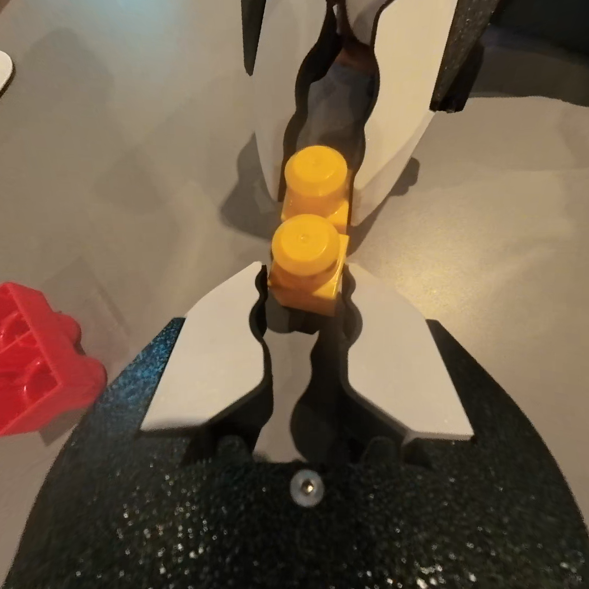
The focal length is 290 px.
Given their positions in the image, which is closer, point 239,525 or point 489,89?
point 239,525

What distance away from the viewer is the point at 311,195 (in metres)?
0.118

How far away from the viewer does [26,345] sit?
0.447ft

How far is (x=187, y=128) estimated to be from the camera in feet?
0.688

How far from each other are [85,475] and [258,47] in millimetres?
158

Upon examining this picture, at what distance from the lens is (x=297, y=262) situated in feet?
0.356

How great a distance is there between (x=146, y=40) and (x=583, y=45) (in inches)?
12.83

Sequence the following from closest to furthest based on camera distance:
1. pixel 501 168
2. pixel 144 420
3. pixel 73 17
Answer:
pixel 144 420, pixel 501 168, pixel 73 17

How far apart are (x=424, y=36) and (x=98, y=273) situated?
20.5 centimetres

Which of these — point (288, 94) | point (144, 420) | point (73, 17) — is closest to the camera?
point (144, 420)

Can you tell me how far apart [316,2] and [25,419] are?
208 mm

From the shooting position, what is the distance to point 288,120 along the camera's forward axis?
129mm

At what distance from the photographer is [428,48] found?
0.340 ft

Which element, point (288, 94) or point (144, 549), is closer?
point (144, 549)

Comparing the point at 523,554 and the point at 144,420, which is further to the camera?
the point at 144,420

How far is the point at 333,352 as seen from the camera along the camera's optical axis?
15.4 cm

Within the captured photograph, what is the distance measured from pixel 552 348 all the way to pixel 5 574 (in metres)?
0.285

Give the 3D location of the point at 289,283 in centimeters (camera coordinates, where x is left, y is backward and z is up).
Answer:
(0.2, -11.9, 0.5)

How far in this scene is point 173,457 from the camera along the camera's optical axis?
2.33 inches

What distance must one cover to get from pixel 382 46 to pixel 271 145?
59 mm

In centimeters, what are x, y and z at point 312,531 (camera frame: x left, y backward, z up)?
(-0.3, -4.6, -3.7)

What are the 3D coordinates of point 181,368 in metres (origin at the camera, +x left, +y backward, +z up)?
(0.030, -0.078, -0.019)

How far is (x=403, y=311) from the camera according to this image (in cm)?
9.6
